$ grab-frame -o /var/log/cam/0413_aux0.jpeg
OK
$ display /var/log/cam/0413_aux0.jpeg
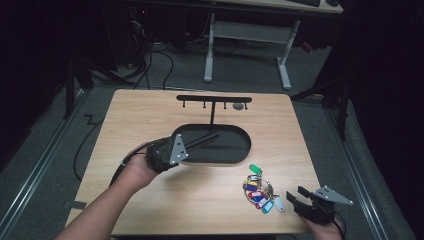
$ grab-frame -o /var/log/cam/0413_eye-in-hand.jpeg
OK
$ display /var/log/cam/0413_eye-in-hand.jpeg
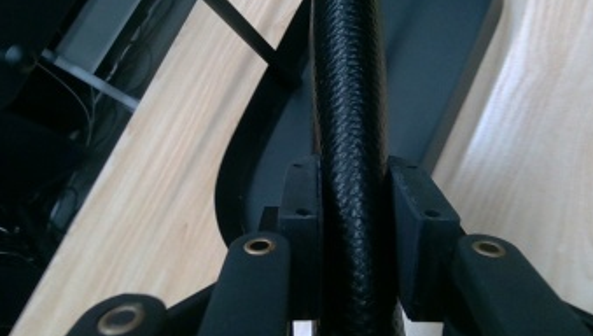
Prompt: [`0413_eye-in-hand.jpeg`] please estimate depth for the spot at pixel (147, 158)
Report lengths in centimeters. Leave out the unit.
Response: 41.5

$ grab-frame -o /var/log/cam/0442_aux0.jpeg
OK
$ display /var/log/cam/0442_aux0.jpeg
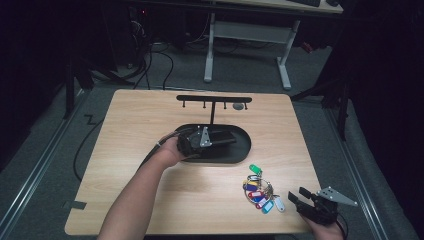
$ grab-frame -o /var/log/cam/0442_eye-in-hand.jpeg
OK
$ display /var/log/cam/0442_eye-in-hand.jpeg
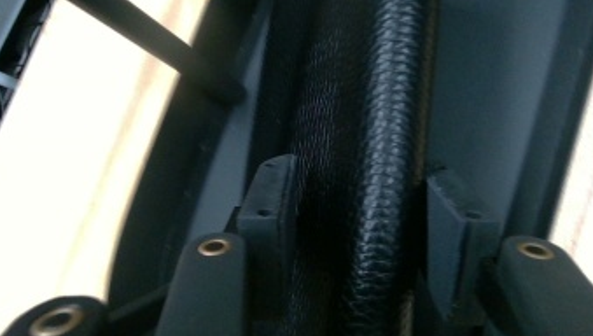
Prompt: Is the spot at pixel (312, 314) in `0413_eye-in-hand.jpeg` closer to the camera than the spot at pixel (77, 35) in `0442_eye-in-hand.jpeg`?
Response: Yep.

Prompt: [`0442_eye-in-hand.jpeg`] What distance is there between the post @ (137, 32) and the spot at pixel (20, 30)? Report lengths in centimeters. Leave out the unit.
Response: 173.9

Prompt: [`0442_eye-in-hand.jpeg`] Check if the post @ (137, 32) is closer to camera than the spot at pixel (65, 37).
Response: Yep.

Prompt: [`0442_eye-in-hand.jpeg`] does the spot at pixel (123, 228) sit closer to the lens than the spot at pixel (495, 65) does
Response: Nope.

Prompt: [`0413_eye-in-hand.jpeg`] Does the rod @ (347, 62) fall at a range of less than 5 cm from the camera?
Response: Nope.

